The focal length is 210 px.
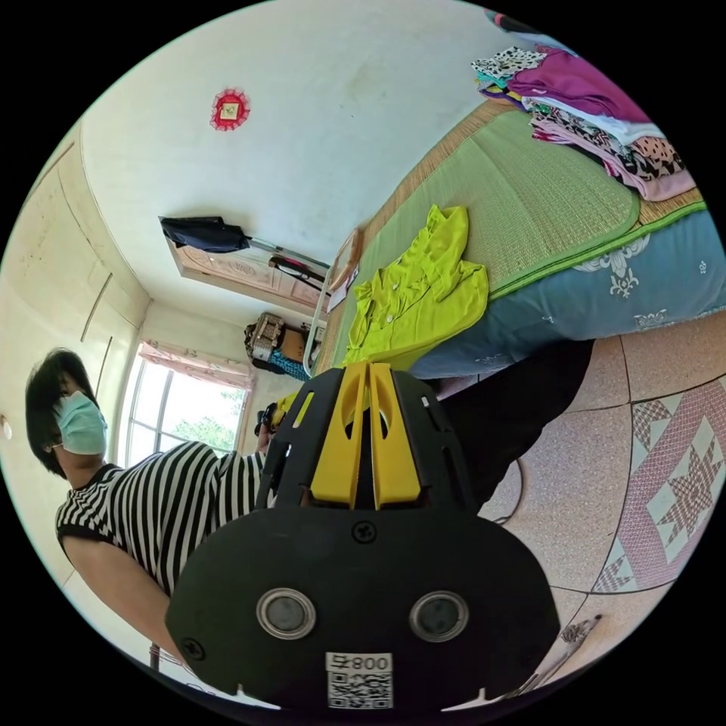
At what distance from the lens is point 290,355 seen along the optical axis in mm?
2826

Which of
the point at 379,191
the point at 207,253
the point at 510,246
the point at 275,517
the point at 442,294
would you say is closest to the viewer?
the point at 275,517

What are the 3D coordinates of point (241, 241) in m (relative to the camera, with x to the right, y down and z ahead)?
(-0.969, -1.023, 1.328)

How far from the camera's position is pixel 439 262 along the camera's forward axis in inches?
18.89

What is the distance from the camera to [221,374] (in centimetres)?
284.8

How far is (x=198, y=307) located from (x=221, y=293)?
2.813 ft

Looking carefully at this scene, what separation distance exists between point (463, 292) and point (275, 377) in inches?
131.52

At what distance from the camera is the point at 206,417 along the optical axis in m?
2.848

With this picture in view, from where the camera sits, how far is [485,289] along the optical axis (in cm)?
33.3

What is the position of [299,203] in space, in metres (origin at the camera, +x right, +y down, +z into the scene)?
(-0.423, -1.106, 1.101)

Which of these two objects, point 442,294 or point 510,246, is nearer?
point 510,246

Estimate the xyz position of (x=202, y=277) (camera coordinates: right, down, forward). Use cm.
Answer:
(-198.5, -114.2, 200.0)

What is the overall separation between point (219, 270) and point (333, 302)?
164.8cm

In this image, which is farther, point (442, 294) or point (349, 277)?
point (349, 277)

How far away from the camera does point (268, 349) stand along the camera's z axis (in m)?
2.597

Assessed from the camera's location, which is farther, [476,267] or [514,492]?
[514,492]

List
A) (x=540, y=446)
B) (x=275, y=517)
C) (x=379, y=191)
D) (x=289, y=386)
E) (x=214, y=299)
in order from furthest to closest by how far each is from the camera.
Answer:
(x=289, y=386) > (x=214, y=299) > (x=379, y=191) > (x=540, y=446) > (x=275, y=517)

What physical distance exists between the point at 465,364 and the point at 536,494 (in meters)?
0.581

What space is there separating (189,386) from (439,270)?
149.21 inches

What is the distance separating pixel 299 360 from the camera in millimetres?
2887

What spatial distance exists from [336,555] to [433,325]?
0.463m

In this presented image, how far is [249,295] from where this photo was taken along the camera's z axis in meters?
2.288

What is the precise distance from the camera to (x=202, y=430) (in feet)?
9.206
